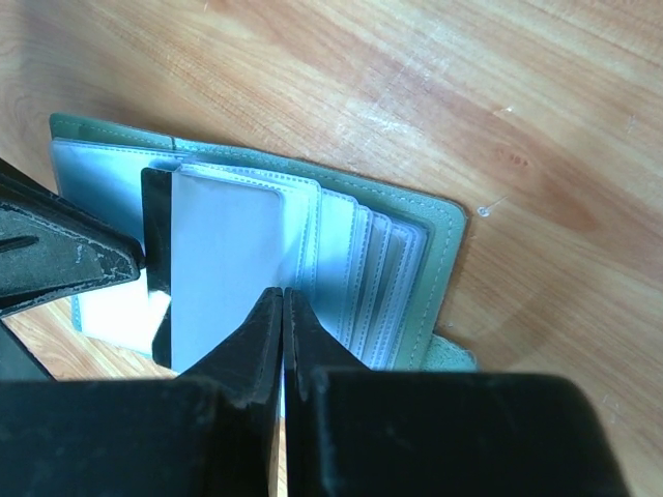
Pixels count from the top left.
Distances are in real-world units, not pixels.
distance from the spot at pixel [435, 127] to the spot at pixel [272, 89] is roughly 0.053 m
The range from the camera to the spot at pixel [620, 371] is 0.124 m.
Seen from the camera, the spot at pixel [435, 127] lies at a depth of 0.124 m.
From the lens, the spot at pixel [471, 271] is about 0.132 m away.
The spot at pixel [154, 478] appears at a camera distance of 0.028 m.
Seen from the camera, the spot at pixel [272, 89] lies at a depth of 0.141 m.
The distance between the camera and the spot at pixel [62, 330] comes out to 0.252 m.
